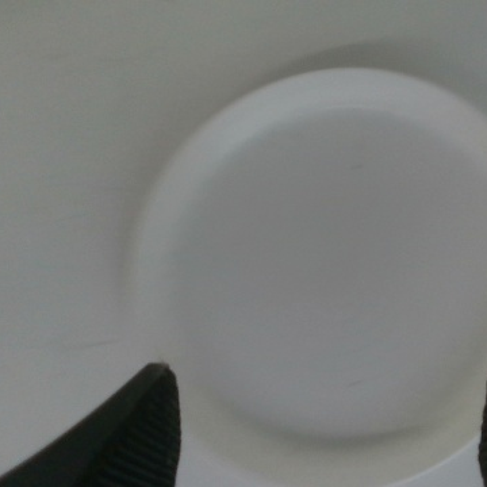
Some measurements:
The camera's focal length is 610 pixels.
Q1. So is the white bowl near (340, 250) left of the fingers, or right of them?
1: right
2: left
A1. 1

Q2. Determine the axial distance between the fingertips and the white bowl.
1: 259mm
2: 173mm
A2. 2

